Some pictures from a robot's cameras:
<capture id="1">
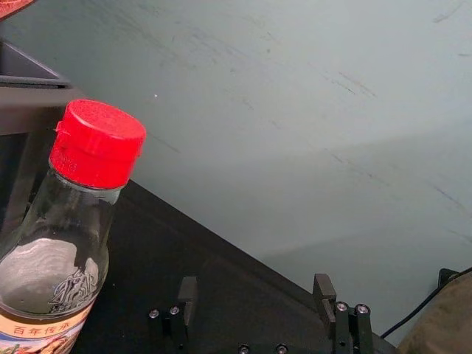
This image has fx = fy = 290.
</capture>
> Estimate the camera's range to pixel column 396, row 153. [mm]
It's about 596 millimetres away.
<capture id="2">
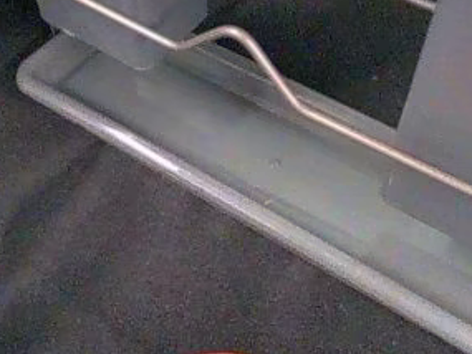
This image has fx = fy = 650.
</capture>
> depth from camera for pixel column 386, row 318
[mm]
It's roughly 242 millimetres from the lens.
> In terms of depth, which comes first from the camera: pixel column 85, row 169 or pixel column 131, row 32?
The nearer one is pixel column 131, row 32.
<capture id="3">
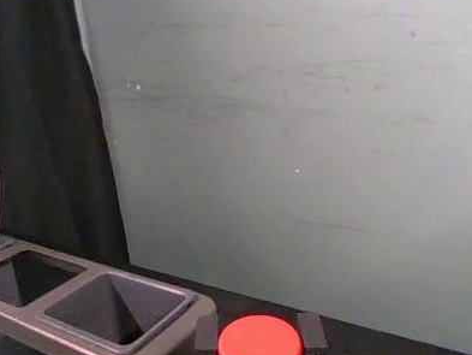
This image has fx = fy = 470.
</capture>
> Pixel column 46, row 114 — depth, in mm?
Somewhere near 899 millimetres.
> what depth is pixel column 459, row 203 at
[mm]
665 millimetres or so.
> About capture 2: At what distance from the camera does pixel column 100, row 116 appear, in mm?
Roughly 268 millimetres.
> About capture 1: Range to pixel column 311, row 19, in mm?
Around 557 millimetres.
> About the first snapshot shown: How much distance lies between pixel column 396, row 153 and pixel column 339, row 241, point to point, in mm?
approx 233 millimetres
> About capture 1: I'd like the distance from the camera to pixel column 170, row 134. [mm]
It's 688 millimetres away.
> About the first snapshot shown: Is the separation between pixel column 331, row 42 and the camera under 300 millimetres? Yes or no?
No
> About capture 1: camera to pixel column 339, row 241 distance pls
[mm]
Roughly 678 millimetres.
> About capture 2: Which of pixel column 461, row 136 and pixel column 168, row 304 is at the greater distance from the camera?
pixel column 168, row 304
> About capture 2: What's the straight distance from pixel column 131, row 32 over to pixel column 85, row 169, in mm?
Best guess: 70 millimetres.
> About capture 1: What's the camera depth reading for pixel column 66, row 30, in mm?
Maybe 663 millimetres.
